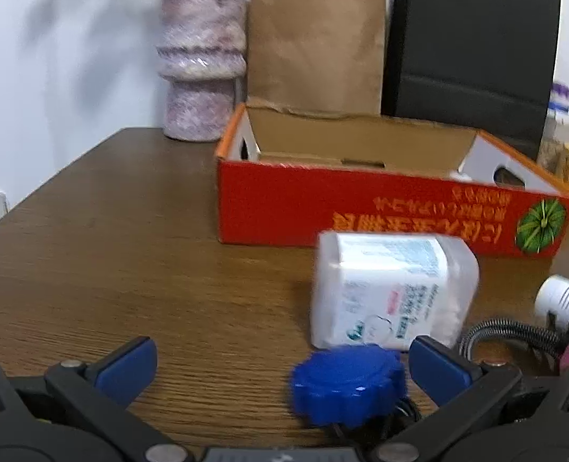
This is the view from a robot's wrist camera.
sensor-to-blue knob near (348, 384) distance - 15.7cm
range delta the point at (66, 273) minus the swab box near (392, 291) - 7.2cm
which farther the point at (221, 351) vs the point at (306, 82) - the point at (306, 82)
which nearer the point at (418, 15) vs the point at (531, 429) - the point at (531, 429)
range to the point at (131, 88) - 64.4cm
